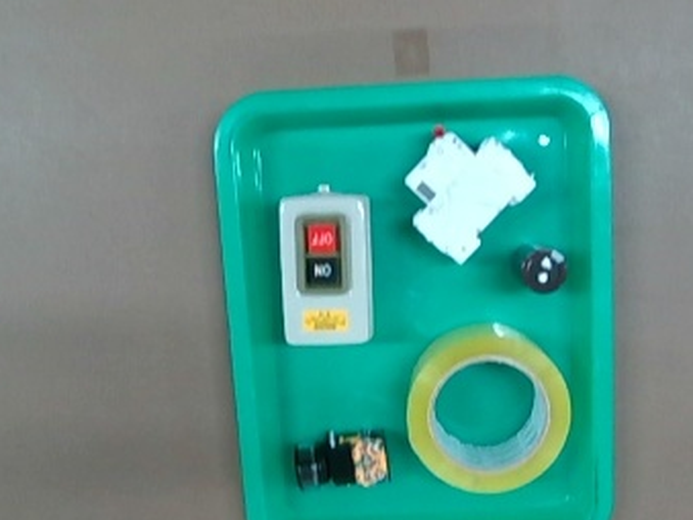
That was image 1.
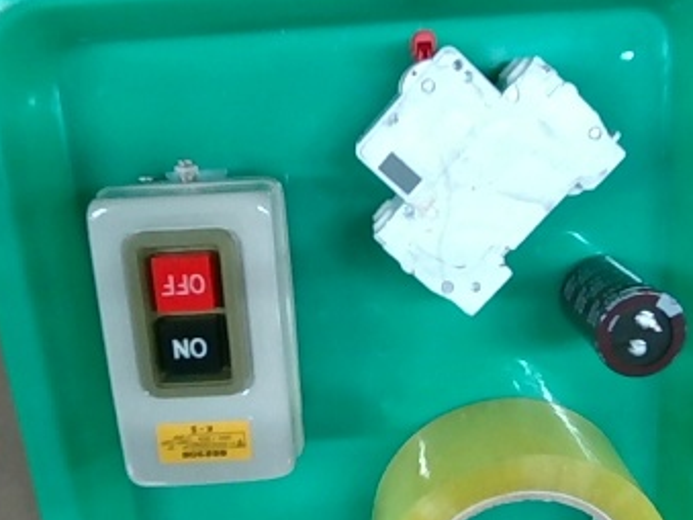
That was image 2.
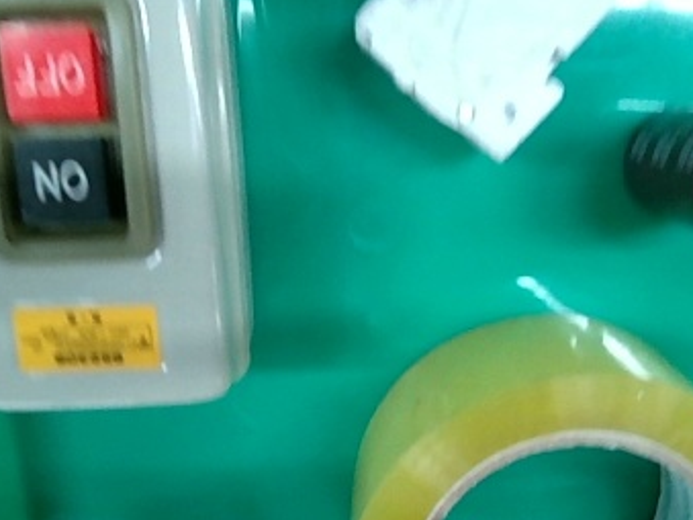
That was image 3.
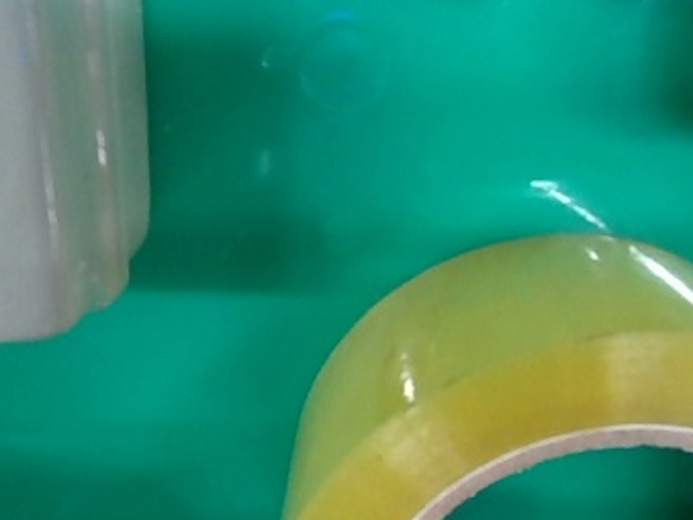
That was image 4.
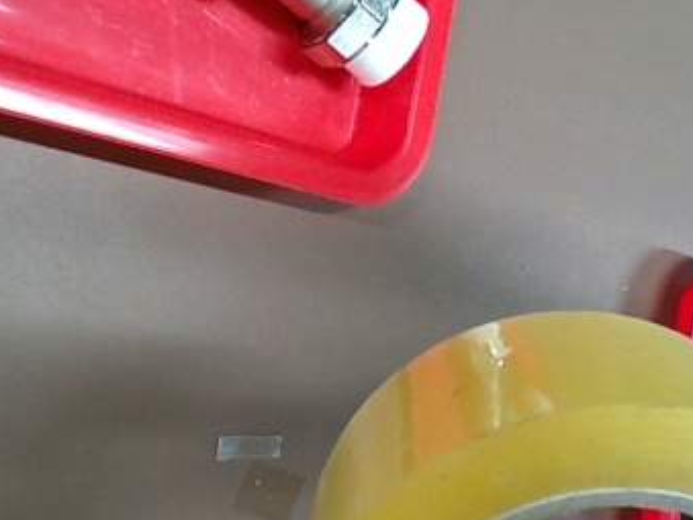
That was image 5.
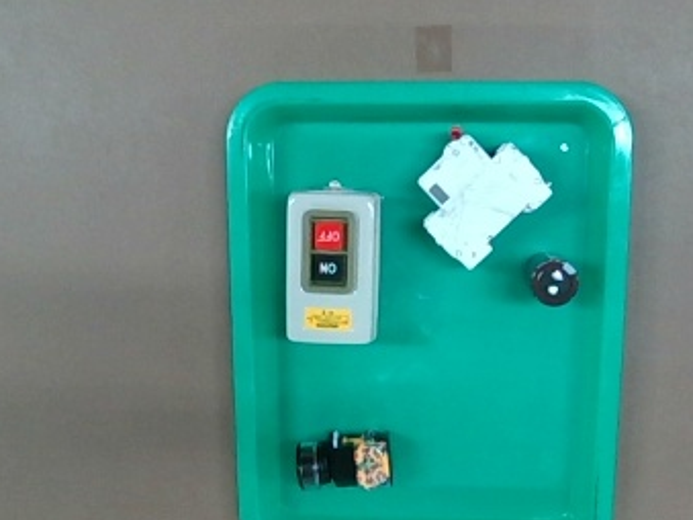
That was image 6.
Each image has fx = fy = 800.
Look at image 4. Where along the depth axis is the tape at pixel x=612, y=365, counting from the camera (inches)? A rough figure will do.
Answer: 4
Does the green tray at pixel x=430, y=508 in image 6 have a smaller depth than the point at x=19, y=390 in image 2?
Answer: no
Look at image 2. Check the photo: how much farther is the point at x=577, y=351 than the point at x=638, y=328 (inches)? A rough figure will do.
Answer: 2
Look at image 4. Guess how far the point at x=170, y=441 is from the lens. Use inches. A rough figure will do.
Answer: 6
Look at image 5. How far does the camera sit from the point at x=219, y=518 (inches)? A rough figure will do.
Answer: 14
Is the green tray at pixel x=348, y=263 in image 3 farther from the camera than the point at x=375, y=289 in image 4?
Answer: yes
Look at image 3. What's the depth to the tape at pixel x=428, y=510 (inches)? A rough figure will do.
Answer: 7
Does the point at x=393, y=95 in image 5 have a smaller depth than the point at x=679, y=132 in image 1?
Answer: yes
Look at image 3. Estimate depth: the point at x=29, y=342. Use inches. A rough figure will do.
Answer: 7
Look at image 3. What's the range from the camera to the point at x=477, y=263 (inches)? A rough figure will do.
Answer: 9
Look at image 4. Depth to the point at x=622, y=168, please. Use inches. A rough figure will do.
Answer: 6
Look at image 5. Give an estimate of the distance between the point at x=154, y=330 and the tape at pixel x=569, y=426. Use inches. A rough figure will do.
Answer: 9
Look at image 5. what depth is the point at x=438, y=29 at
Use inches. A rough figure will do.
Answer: 14
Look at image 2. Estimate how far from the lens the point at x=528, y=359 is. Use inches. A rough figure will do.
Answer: 12
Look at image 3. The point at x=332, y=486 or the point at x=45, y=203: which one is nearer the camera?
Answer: point at x=45, y=203
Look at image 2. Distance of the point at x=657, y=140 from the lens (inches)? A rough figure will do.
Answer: 11
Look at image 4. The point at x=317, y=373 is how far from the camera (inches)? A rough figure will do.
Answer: 6
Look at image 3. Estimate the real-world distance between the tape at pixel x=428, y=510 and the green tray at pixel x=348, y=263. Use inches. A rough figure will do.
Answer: 3
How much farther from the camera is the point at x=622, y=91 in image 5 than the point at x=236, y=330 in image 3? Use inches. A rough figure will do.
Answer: 12
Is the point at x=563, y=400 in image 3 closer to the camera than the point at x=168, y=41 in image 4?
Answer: no
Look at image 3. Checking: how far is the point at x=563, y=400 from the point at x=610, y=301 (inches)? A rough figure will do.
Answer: 2
